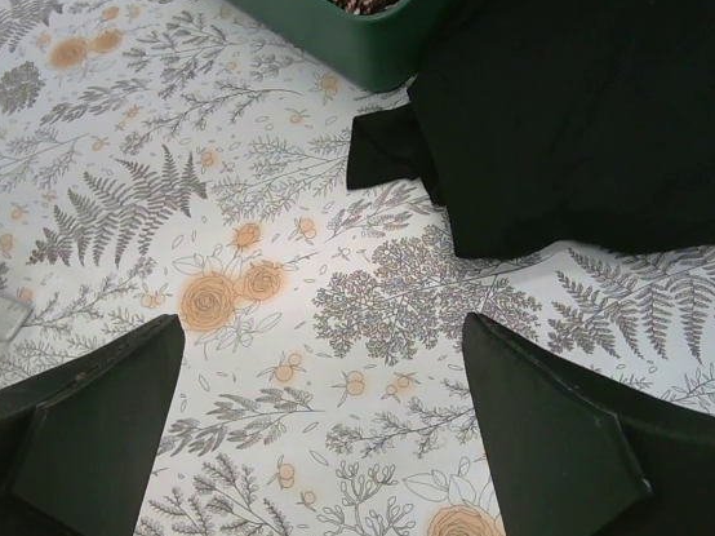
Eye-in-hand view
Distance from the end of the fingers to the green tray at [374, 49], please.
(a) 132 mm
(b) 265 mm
b
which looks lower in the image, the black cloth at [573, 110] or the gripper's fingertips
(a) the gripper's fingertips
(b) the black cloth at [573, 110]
a
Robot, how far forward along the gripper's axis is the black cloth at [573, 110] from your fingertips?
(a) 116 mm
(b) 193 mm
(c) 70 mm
b
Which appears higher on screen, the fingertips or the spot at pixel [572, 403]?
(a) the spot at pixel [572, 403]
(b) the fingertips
b
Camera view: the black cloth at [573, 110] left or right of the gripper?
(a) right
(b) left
a
